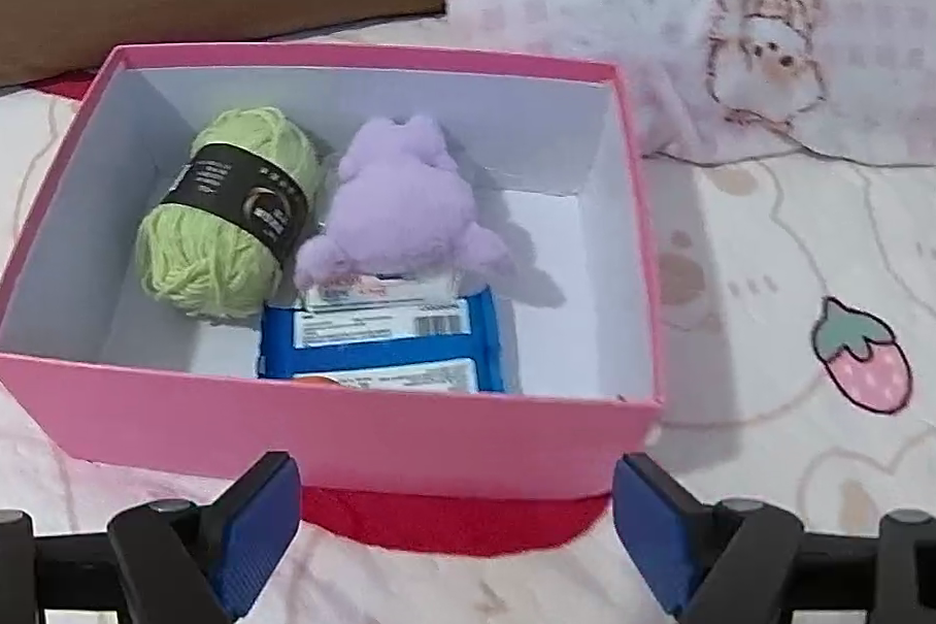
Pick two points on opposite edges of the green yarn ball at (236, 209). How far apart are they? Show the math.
True span: about 11.6 cm
Edges: (179, 311), (287, 119)
Span in pixels = sqrt((287 - 179)^2 + (311 - 119)^2) = 220 px
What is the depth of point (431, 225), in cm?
37.6
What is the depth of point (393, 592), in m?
0.331
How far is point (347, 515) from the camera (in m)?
0.354
